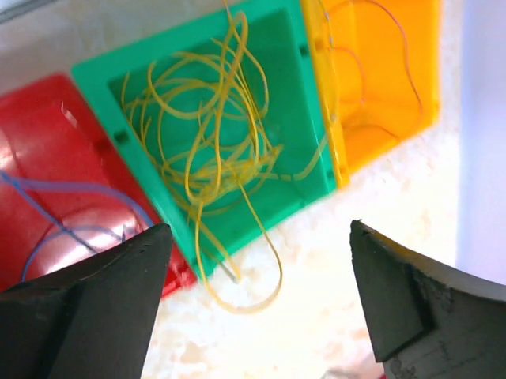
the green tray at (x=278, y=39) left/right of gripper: Right
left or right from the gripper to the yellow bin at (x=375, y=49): Right
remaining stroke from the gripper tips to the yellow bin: 7.5 in
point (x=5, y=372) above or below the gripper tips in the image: Below
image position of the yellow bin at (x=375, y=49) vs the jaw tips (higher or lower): Higher
